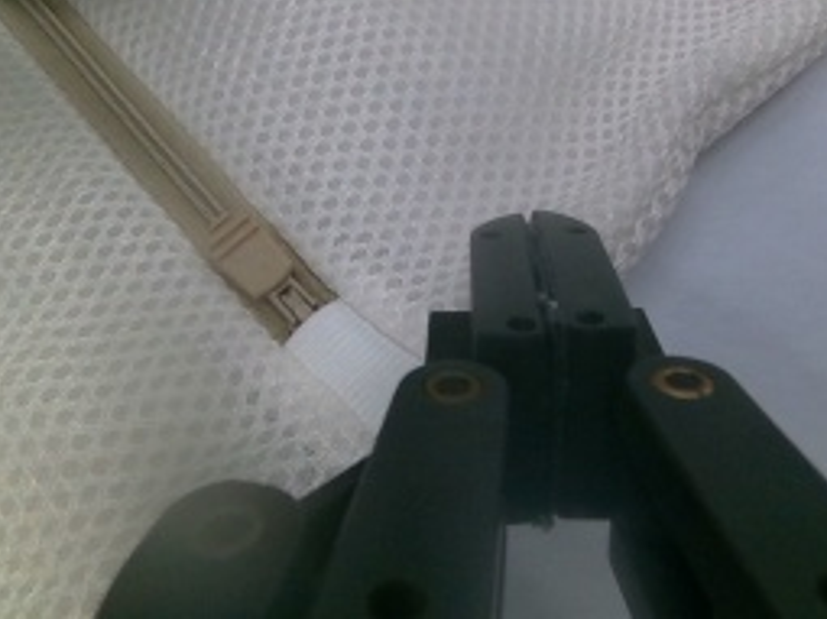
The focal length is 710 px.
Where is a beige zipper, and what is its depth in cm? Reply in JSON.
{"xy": [163, 157], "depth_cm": 12.9}
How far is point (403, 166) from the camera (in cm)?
13.0
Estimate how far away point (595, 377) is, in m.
0.076
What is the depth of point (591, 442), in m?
0.077
